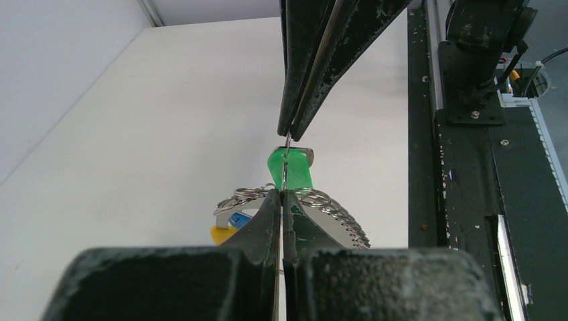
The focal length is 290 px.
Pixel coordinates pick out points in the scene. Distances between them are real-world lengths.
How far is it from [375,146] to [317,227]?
34.3 centimetres

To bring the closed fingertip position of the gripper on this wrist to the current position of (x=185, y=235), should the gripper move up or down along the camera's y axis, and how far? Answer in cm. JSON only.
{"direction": "down", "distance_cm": 8.0}

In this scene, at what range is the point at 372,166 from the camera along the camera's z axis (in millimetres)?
396

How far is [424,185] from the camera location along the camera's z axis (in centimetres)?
37.4

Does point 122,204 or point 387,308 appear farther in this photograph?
point 122,204

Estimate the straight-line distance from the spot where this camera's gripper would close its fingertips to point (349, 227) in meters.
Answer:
0.050

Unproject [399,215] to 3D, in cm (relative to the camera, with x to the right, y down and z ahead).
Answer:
(13.7, 6.3, 34.9)

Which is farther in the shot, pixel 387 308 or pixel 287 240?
pixel 287 240

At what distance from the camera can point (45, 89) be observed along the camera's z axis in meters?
0.589

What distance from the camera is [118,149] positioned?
0.524 m

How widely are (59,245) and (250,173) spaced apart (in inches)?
11.75

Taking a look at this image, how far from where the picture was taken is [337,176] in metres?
0.397

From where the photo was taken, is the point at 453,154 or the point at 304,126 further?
the point at 453,154

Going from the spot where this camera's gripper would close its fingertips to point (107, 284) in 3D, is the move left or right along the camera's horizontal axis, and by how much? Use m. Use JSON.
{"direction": "left", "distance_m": 0.017}

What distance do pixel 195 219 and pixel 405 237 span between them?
0.898 ft

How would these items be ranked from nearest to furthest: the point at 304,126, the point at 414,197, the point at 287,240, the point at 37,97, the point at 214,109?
the point at 287,240
the point at 304,126
the point at 414,197
the point at 214,109
the point at 37,97

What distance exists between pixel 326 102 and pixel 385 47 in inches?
6.98

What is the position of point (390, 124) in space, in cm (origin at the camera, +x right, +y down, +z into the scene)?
(15.6, -5.8, 43.4)

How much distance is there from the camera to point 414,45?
54.3 centimetres

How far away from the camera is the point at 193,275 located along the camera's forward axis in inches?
1.25

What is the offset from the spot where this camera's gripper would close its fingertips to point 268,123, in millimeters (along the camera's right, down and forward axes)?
(-28, -83, 337)

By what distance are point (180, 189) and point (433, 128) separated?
0.389 meters

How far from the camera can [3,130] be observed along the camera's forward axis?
0.529 meters

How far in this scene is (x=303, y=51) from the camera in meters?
0.112

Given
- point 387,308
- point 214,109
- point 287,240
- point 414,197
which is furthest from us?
point 214,109

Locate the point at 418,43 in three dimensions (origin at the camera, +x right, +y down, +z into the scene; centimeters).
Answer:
(25.0, -22.8, 54.5)

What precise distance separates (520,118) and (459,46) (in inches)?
5.04
